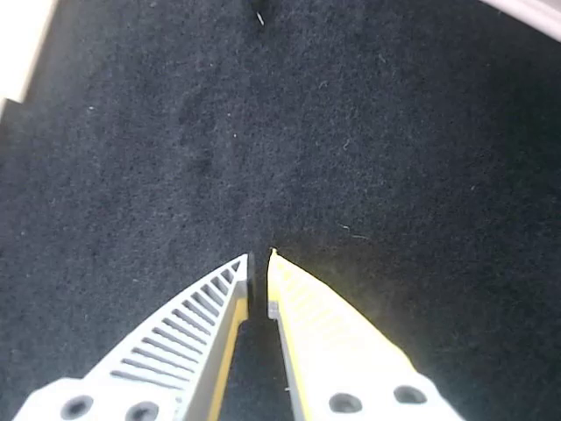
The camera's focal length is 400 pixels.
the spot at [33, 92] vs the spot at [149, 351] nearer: the spot at [149, 351]
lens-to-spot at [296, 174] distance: 5.7 inches
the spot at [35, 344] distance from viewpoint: 5.7 inches
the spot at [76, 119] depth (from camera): 5.9 inches
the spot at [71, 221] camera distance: 5.8 inches
